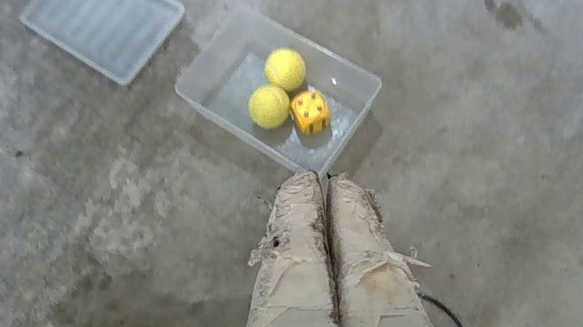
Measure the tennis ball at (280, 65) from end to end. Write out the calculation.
True size ≈ 6.6 cm
Endpoints: (267, 59), (304, 77)
Apparent size = √((304 − 267)² + (77 − 59)²) = 41 px
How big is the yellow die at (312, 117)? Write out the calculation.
True size ≈ 6.6 cm
Endpoints: (302, 92), (319, 132)
Apparent size = √((319 − 302)² + (132 − 92)²) = 43 px
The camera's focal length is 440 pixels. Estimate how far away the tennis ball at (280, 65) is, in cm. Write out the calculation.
Depth = focal length × true size / apparent size = 440 × 6.6 / 41 = 70.8 cm
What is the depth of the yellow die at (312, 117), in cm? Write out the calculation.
Depth = focal length × true size / apparent size = 440 × 6.6 / 43 = 67.5 cm
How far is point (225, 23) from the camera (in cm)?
78.6
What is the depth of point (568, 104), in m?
0.688
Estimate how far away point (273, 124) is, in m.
0.686
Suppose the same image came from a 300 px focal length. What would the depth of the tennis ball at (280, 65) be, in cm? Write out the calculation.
Depth = focal length × true size / apparent size = 300 × 6.6 / 41 = 48.3 cm
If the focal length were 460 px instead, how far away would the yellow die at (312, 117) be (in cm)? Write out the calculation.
Depth = focal length × true size / apparent size = 460 × 6.6 / 43 = 70.6 cm
